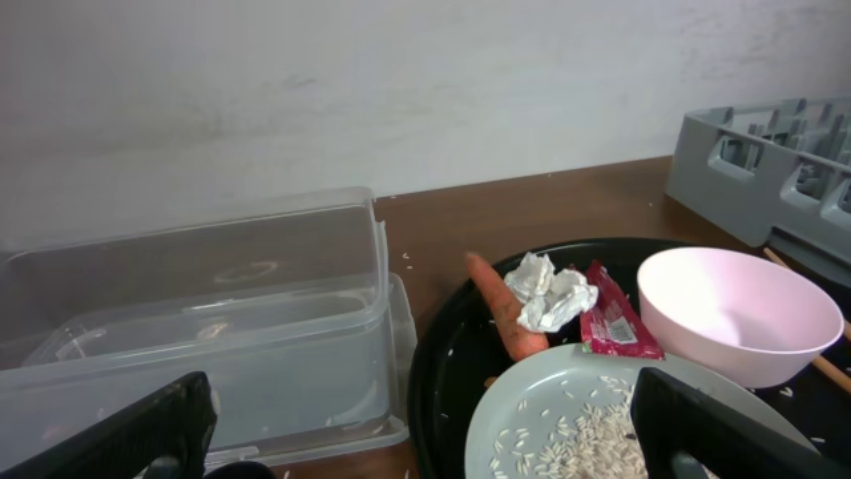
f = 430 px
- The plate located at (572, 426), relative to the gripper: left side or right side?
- Easy: right.
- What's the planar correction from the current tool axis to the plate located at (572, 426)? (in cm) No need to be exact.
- Move 9 centimetres to the right and 15 centimetres down.
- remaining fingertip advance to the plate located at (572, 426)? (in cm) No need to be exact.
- About 12 centimetres, forward only.
